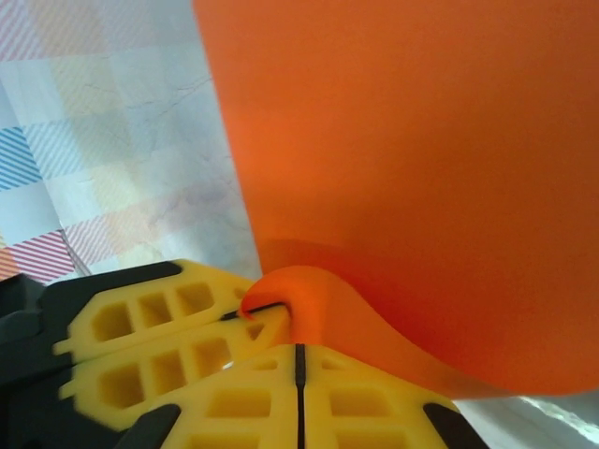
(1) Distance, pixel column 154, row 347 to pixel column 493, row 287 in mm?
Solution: 85mm or so.
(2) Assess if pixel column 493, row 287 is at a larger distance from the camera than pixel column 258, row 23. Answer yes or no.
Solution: no
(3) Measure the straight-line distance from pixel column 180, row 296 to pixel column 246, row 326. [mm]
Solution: Somewhere around 24mm.
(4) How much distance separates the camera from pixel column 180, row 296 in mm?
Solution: Depth: 113mm.
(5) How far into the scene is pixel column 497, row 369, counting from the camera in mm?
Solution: 74mm, roughly.
